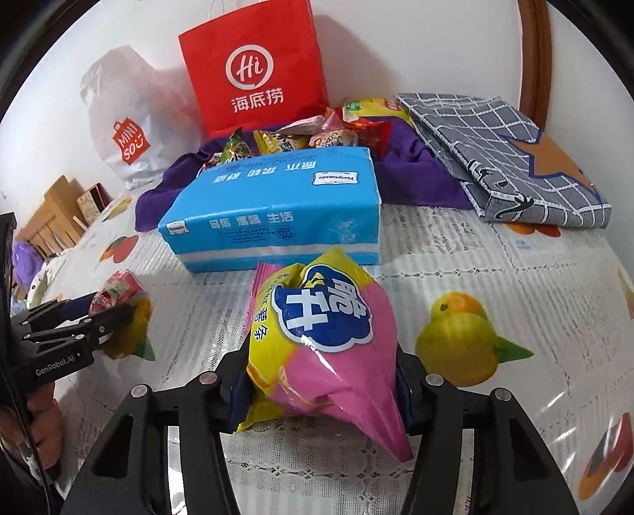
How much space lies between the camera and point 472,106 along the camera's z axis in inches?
12.01

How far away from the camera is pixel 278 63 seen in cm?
27.6

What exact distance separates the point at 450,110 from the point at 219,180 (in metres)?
0.394

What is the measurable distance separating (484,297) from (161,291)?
0.251m

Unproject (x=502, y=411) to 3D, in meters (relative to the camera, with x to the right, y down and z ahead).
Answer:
(0.056, 0.044, 0.051)

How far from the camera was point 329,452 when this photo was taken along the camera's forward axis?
0.289 ft

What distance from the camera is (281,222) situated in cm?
14.0

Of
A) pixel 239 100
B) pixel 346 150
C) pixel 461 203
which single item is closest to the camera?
pixel 346 150

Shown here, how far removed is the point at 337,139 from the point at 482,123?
29.9 cm

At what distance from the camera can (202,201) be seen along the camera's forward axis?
5.95 inches

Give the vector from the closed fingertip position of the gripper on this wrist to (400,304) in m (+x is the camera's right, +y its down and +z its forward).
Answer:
(0.047, -0.015, 0.014)

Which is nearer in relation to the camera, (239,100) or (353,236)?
(353,236)

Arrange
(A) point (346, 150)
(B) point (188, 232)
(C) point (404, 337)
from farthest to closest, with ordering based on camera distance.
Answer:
(A) point (346, 150)
(B) point (188, 232)
(C) point (404, 337)

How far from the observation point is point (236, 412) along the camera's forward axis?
66 mm

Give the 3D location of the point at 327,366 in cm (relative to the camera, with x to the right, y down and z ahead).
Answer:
(0.1, 2.8, 6.8)

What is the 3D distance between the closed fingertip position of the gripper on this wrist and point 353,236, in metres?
0.061

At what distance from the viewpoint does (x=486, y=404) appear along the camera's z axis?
60 mm

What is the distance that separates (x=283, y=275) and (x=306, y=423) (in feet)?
0.232

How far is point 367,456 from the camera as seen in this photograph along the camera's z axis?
3.34 inches

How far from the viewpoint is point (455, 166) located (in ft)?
0.689

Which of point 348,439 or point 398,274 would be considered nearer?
point 348,439

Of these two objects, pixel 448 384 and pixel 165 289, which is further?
pixel 165 289

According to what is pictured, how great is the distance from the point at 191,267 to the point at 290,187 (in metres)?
0.106

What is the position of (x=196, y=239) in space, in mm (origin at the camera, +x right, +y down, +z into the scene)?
(-88, -21, 155)

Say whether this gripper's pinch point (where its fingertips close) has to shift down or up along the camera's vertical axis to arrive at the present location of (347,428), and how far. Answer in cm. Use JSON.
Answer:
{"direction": "down", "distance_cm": 3.7}

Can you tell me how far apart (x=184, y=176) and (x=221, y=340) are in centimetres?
27.3

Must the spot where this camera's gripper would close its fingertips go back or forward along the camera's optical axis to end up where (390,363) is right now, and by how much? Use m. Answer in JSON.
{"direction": "back", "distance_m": 0.049}
